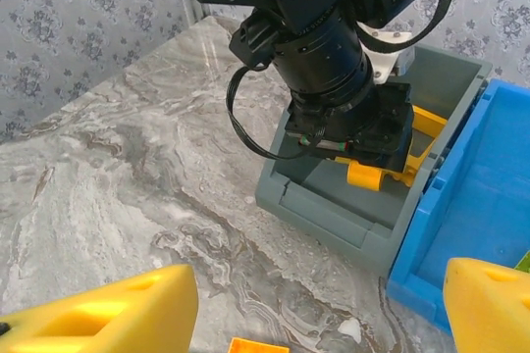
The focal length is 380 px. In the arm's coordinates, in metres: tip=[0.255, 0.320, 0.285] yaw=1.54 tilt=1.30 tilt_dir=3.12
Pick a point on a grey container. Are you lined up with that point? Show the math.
Grey container: at (324, 213)
Spot straight below the gripper: below the picture
Gap right in the picture ≈ -0.003 m
Gap up in the picture ≈ 0.175 m
Picture right, in the arm's axes = (cos(yaw), sin(yaw)) = (cos(1.54), sin(1.54)) = (0.031, 1.000)
Picture up, in the arm's axes = (-sin(yaw), cos(yaw)) = (-1.000, 0.031)
Move = gap right * picture right + gap up * picture up = -0.003 * (0.031, 1.000) + 0.175 * (-1.000, 0.031) = (-0.175, 0.002) m
Target = tip + move = (0.255, 0.320) + (-0.175, 0.002) = (0.080, 0.322) m
Length of the move = sqrt((-0.175)^2 + 0.002^2) = 0.175 m
Lined up (within 0.02 m)? 0.175 >= 0.02, so no
